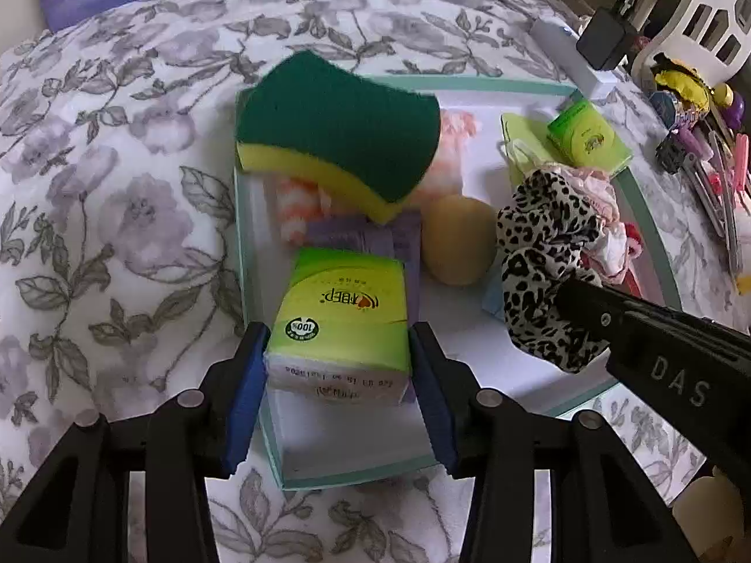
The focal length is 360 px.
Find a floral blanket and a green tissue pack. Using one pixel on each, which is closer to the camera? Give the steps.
Floral blanket: at (54, 214), depth ≈ 20.5 cm
Green tissue pack: at (338, 343), depth ≈ 10.7 cm
Depths: 10.7 < 20.5
Closer: green tissue pack
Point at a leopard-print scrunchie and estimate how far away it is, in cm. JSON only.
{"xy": [548, 222], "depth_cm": 13.6}
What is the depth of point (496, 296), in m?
0.18
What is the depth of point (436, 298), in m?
0.19
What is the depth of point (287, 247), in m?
0.20
